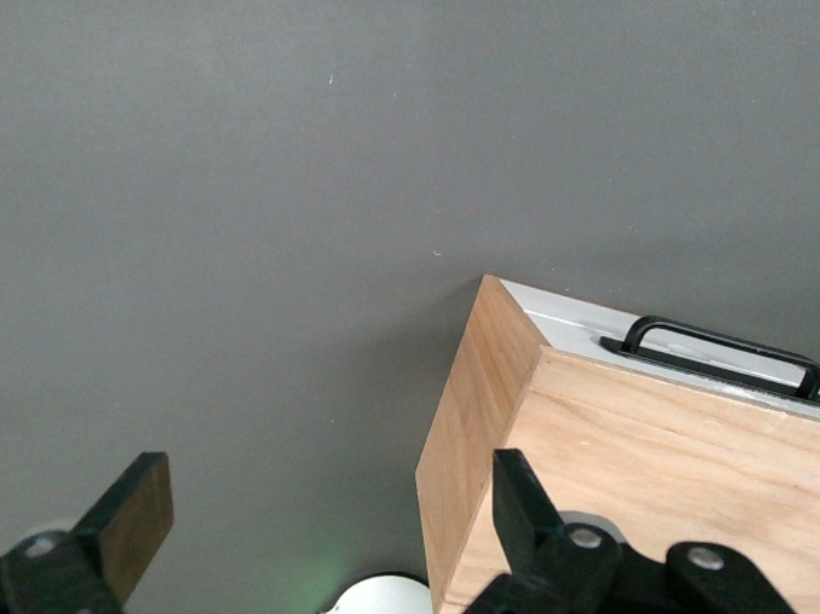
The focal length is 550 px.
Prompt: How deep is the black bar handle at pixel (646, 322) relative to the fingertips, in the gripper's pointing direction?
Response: Roughly 27.4 centimeters

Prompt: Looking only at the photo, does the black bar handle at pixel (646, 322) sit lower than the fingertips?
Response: No

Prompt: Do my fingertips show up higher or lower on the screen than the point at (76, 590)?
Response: Higher

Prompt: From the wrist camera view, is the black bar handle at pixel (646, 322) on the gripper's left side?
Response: No

